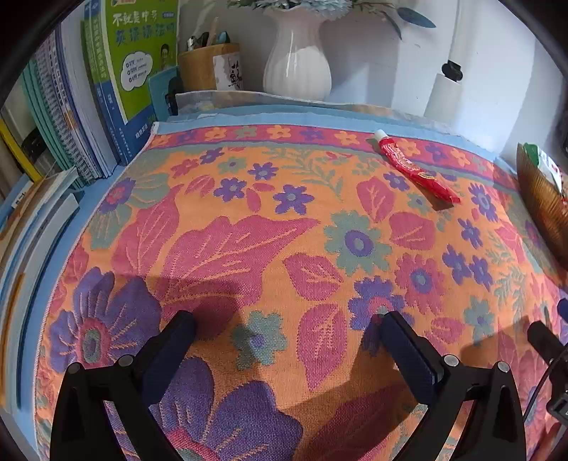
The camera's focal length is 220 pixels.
Range to the floral cloth near 249,231? A rough figure will do. Write numbers in words.
Answer:
Fourteen centimetres.
Depth estimate for pixel 339,340, please. A rough figure will do. Write numbers in words.
Answer:
Ten centimetres.
If I'm looking through this camera, how far away is pixel 462,189? A rough figure will do. Write numbers in words.
Answer:
Seventeen centimetres.
What distance is there between the floral cloth near 249,231 and pixel 250,76? A rough figure will do. Write numbers in words.
Answer:
Thirty centimetres.
Farther one, pixel 304,339 or pixel 184,175?
Answer:
Pixel 184,175.
